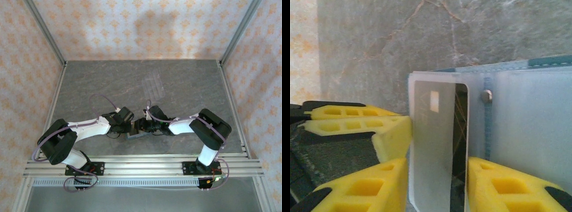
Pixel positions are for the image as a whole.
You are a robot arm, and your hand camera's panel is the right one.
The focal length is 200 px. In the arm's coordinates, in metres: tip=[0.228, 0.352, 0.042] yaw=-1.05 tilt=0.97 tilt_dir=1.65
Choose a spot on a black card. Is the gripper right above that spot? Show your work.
Black card: at (434, 144)
Where the gripper would land: (451, 161)
Offset right in the image ≈ -0.016 m
Offset up in the image ≈ 0.004 m
Image right, in the arm's axes = (cos(yaw), sin(yaw)) = (cos(-1.05), sin(-1.05)) = (0.498, -0.867)
Image up, in the arm's axes = (-sin(yaw), cos(yaw)) = (0.867, 0.498)
Move = offset right × image right + offset up × image up = -0.016 × (0.498, -0.867) + 0.004 × (0.867, 0.498) = (-0.004, 0.016) m
Target = tip + move = (0.228, 0.352) + (-0.004, 0.016) = (0.224, 0.368) m
Distance to move = √((-0.004)² + 0.016²) = 0.016 m
Lined up (within 0.02 m)? 0.016 < 0.02, so yes
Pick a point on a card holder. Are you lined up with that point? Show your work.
Card holder: at (534, 124)
Where the gripper would land: (451, 161)
Offset right in the image ≈ 0.036 m
Offset up in the image ≈ 0.024 m
Image right, in the arm's axes = (cos(yaw), sin(yaw)) = (cos(-1.05), sin(-1.05)) = (0.498, -0.867)
Image up, in the arm's axes = (-sin(yaw), cos(yaw)) = (0.867, 0.498)
Move = offset right × image right + offset up × image up = 0.036 × (0.498, -0.867) + 0.024 × (0.867, 0.498) = (0.039, -0.019) m
Target = tip + move = (0.228, 0.352) + (0.039, -0.019) = (0.267, 0.333) m
Distance to move = √(0.039² + (-0.019)²) = 0.043 m
Lined up (within 0.02 m)? 0.043 ≥ 0.02, so no
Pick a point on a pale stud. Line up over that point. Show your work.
Pale stud: at (487, 94)
Where the gripper would land: (451, 161)
Offset right in the image ≈ 0.015 m
Offset up in the image ≈ 0.035 m
Image right, in the arm's axes = (cos(yaw), sin(yaw)) = (cos(-1.05), sin(-1.05)) = (0.498, -0.867)
Image up, in the arm's axes = (-sin(yaw), cos(yaw)) = (0.867, 0.498)
Move = offset right × image right + offset up × image up = 0.015 × (0.498, -0.867) + 0.035 × (0.867, 0.498) = (0.038, 0.004) m
Target = tip + move = (0.228, 0.352) + (0.038, 0.004) = (0.266, 0.356) m
Distance to move = √(0.038² + 0.004²) = 0.038 m
Lined up before the move (within 0.02 m)? 0.038 ≥ 0.02, so no
